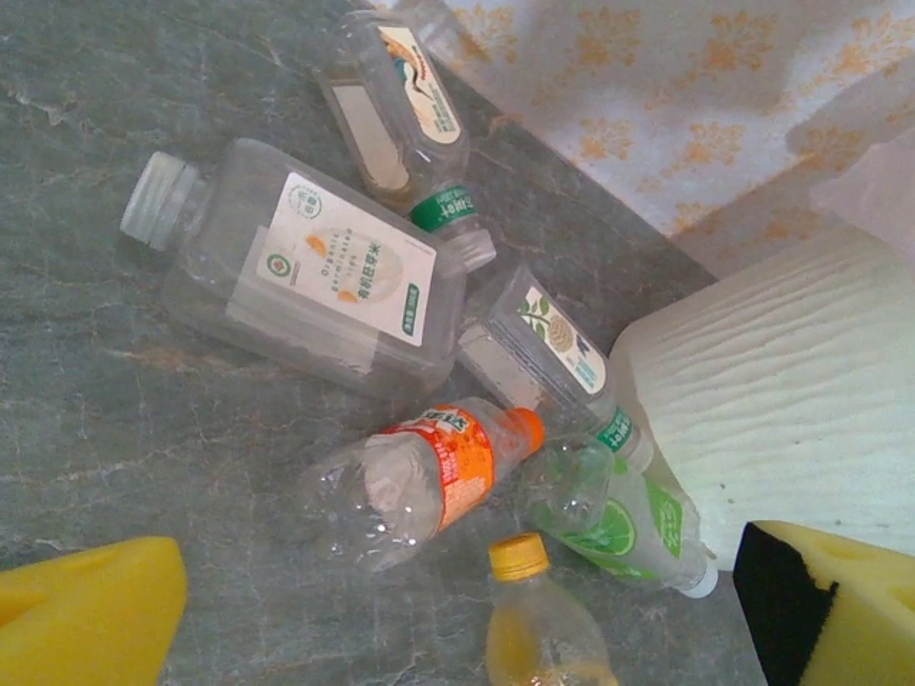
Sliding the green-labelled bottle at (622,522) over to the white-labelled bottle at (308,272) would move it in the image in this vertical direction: up.
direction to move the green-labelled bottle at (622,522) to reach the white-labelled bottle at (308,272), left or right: left
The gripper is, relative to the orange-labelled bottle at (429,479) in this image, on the right.
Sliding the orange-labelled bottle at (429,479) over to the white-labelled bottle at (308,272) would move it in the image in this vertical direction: up.
